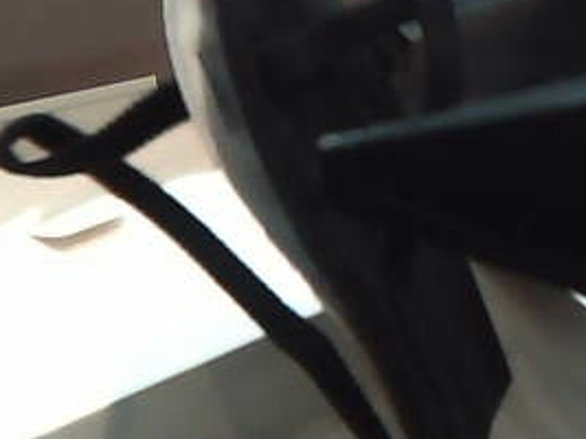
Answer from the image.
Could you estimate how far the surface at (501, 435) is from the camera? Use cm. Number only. 25.2
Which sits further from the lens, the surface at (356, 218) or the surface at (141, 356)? surface at (141, 356)
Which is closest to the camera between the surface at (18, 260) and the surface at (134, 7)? surface at (18, 260)
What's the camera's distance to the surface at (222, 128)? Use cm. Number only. 13.6
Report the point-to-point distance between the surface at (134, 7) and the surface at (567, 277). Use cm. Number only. 59.8
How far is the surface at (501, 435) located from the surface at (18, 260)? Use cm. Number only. 13.5
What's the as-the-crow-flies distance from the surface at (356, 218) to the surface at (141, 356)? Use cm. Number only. 9.4
